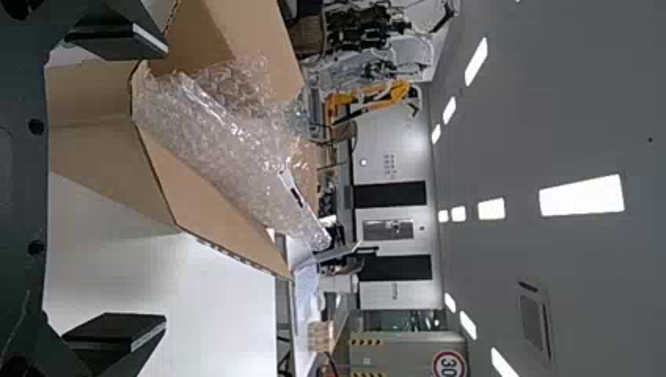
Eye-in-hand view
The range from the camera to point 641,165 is 2.16 m.
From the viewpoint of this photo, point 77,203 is 0.29 m away.
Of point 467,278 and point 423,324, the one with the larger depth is point 423,324.
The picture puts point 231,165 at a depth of 0.25 m.
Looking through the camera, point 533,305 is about 3.86 m away.
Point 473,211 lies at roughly 6.20 m from the camera.
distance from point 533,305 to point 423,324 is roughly 5.83 m
